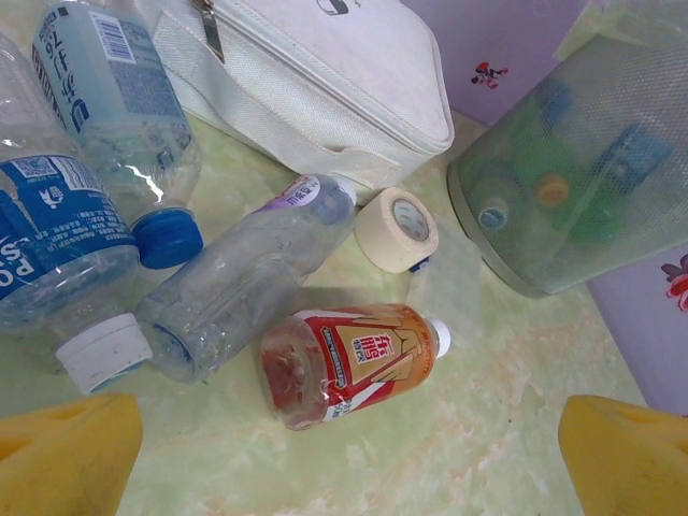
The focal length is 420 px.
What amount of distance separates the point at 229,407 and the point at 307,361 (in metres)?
0.052

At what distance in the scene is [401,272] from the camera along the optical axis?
0.370 metres

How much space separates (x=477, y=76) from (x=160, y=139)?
57.3 cm

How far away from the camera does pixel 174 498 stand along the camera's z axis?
7.55 inches

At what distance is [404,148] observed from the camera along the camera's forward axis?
32.1cm

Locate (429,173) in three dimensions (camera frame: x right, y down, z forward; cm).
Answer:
(10.0, -9.9, 49.6)

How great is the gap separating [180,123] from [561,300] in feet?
1.698

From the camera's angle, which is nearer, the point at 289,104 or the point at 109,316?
the point at 109,316

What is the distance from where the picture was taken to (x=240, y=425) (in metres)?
0.226

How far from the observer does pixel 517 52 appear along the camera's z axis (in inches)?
24.60

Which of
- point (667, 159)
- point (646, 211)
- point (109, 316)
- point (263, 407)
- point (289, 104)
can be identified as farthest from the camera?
point (646, 211)

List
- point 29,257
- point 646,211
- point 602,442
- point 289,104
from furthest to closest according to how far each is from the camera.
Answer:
point 646,211, point 289,104, point 29,257, point 602,442

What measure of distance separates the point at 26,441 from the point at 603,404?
0.102m

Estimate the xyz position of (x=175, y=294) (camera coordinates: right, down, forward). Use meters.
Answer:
(-0.076, 0.016, 0.189)

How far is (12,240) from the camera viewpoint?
0.149 meters

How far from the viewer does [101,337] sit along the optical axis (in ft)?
0.539

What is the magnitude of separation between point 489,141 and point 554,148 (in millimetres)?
90

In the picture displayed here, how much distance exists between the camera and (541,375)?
1.434 ft

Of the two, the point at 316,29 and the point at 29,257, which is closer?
the point at 29,257

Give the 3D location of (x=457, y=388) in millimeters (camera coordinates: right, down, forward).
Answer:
(93, 108, 347)

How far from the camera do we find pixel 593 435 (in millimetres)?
81

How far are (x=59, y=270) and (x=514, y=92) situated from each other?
28.58 inches

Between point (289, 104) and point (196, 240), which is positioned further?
point (289, 104)
